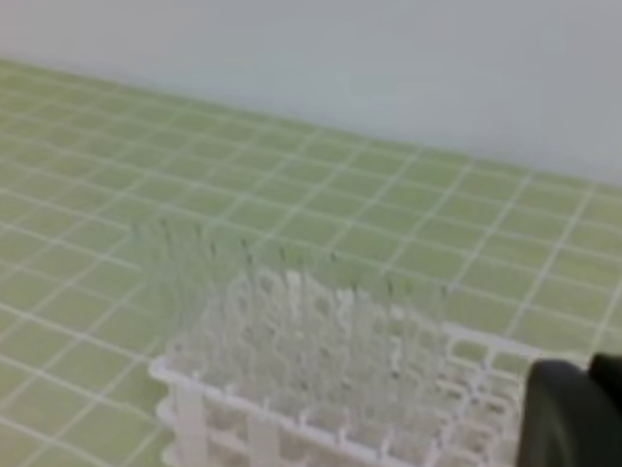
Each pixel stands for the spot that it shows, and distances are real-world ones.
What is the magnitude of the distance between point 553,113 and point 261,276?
279mm

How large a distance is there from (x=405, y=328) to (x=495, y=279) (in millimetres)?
169

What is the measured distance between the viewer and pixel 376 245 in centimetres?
64.8

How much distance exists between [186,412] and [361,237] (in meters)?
0.26

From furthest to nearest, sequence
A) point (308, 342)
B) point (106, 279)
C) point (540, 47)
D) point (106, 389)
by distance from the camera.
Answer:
point (540, 47), point (106, 279), point (106, 389), point (308, 342)

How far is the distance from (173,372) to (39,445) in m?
0.10

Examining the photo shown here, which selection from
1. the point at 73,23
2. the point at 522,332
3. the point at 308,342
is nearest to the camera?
the point at 308,342

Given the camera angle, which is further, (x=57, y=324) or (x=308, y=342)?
(x=57, y=324)

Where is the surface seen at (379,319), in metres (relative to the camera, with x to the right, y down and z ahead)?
(0.036, 0.046, 0.468)

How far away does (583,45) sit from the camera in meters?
0.68

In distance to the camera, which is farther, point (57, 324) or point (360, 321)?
point (57, 324)

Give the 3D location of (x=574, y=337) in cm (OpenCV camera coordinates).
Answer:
(16.1, 6.4, 55.7)

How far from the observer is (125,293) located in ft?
1.98

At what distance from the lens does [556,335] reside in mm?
559

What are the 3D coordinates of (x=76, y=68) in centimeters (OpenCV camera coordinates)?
(-25.8, -18.1, 95.6)

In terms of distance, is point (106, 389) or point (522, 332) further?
point (522, 332)

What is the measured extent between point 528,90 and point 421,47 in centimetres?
9.5

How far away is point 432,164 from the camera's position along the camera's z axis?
75.5cm

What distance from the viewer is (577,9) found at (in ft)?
2.20

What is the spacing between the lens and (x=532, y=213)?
68.2 centimetres

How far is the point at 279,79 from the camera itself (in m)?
0.83

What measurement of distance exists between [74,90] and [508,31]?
455 millimetres

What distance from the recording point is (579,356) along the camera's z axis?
1.777 feet
